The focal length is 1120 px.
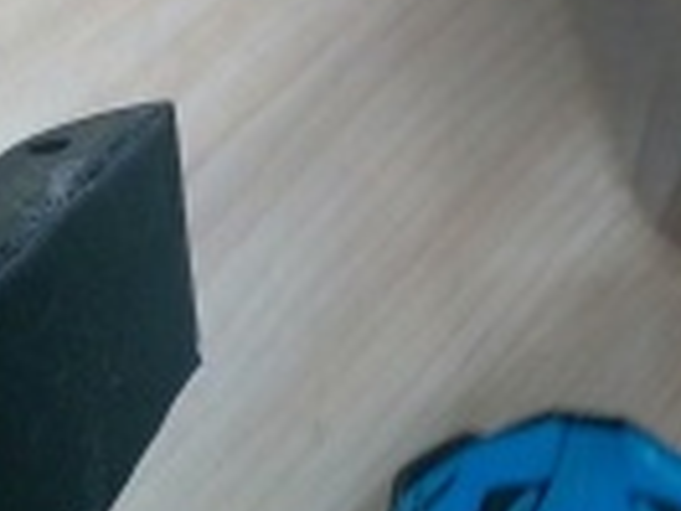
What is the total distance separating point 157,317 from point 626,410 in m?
0.135

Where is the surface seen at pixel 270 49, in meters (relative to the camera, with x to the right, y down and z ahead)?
(-0.014, -0.044, 0.243)

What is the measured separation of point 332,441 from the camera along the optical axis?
0.719ft

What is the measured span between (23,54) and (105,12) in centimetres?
1.9

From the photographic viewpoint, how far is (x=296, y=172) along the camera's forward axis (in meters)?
0.234

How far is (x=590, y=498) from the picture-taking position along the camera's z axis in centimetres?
18.8

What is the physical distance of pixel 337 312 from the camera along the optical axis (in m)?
0.226

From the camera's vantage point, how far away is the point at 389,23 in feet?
0.793

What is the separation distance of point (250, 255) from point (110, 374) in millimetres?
138

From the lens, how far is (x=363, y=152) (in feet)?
0.769

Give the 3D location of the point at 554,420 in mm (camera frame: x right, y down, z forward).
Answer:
(38, 29, 199)

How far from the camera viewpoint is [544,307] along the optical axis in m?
0.221

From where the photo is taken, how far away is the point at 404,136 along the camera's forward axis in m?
0.234

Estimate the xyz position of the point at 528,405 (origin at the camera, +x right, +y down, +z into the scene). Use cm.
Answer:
(3.6, 2.9, 21.6)

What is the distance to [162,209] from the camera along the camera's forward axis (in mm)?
101

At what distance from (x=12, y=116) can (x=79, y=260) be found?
0.166 meters
